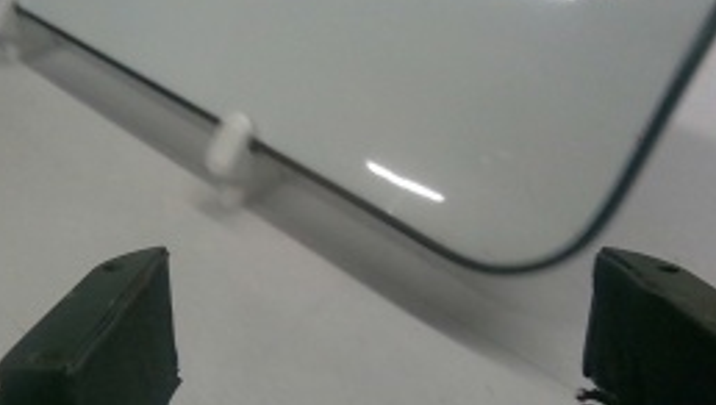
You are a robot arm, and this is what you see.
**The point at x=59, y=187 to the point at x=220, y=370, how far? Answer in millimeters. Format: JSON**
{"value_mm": 113}

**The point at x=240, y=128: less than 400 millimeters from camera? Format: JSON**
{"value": true}

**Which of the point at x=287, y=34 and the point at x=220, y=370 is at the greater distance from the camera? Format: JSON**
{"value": "point at x=287, y=34"}

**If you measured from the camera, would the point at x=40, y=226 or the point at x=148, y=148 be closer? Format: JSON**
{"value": "point at x=40, y=226"}

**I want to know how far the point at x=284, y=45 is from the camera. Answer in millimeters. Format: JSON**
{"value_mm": 211}

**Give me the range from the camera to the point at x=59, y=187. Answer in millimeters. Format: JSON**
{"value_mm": 235}

